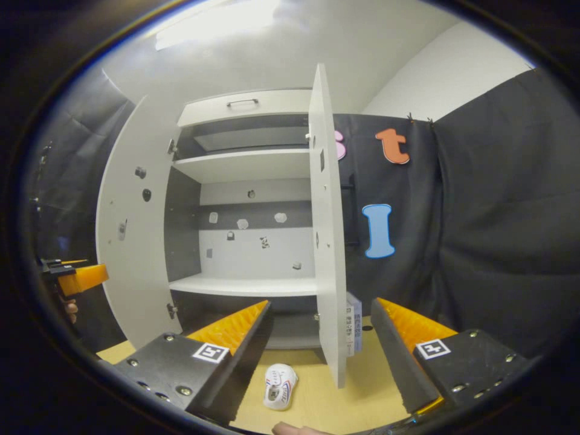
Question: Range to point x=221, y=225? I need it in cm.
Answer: About 80.4 centimetres

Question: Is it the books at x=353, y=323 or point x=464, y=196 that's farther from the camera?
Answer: Point x=464, y=196

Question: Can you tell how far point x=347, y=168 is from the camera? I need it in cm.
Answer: About 100.3 centimetres

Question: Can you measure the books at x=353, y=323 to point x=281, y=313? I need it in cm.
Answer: About 30.0 centimetres

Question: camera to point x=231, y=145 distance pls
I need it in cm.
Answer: About 79.3 centimetres

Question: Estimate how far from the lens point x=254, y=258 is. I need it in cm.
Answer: About 79.2 centimetres

